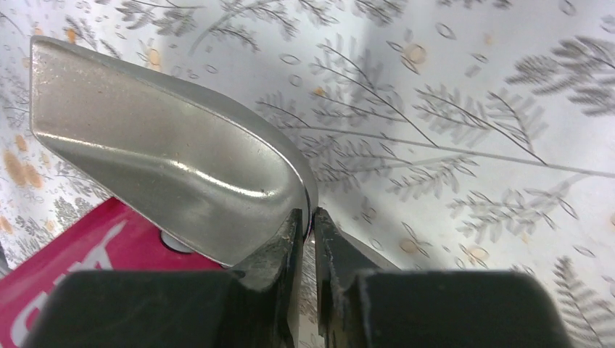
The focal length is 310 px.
quick q: point (56,264) farther from cam than point (25,113)?
Answer:
no
Give the 3D distance separating point (497,246) and point (102,76).
Answer:
approx. 19.8 centimeters
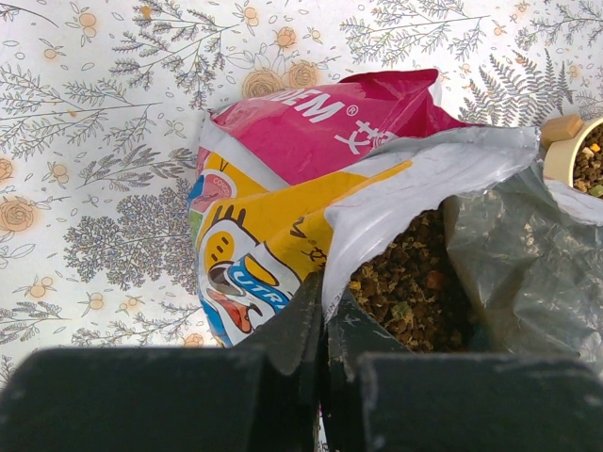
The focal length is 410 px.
quick q: point (546,85) farther from cam than point (56,142)?
Answer:
yes
Give the 3D distance separating point (11,282) and point (546,85).
Answer:
approx. 57.2 centimeters
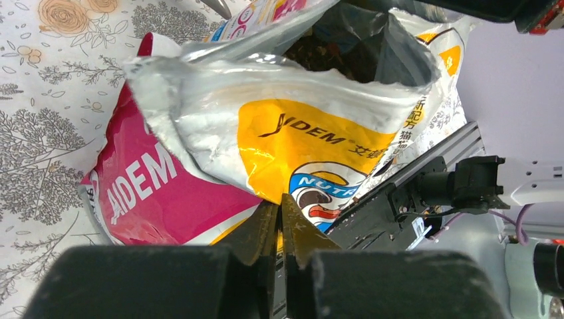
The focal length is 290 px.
quick q: point (187,153) farther from cam than point (374,244)?
Answer:
no
Give the 3D distance separating point (439,135) and point (145,265).
Answer:
approx. 70.2 centimeters
